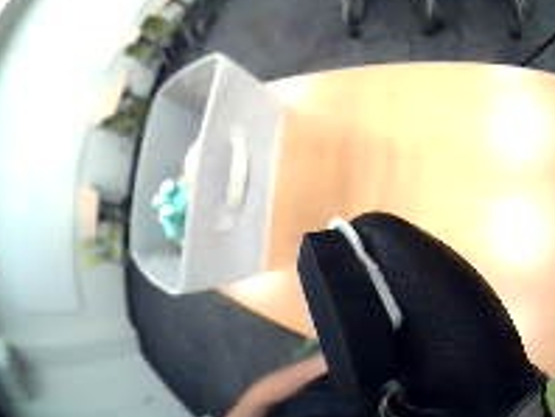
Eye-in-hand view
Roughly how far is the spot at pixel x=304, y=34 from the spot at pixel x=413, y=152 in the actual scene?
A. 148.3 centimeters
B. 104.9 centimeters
A.
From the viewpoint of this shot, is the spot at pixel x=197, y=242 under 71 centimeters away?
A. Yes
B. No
A.
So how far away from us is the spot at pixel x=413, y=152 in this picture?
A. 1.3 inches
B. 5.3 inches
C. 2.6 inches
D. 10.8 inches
D.
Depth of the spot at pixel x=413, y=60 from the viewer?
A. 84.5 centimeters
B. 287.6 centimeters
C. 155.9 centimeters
A.
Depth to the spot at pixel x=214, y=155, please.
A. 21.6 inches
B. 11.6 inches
B.
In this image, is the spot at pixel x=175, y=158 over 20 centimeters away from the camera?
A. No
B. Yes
B.
